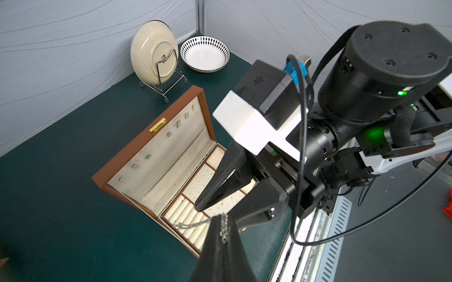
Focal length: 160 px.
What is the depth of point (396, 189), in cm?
49.9
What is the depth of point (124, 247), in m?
0.366
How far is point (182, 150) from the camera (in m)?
0.372
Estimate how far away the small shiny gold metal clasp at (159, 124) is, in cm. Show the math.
Physical span ≈ 3.2 cm
Edge pixels: (151, 132), (166, 119)
Span in pixels = √((166 − 151)² + (132 − 119)²) = 20 px
Depth = focal length × physical span ÷ span in pixels = 160 × 3.2 ÷ 20 = 25.6 cm
